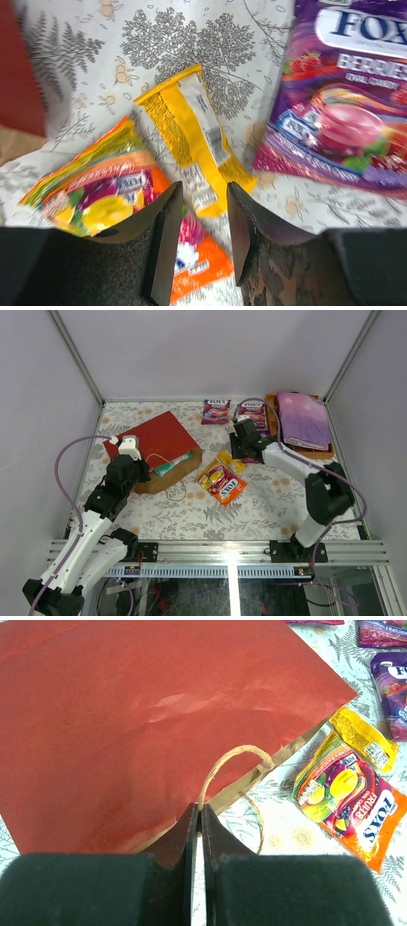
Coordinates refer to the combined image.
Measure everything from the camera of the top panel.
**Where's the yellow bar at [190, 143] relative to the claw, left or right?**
That's left.

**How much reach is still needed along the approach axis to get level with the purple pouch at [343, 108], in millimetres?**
I'd say 72 mm.

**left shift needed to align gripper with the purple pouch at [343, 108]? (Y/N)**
N

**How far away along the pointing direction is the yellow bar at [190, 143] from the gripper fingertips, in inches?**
2.5 in forward.

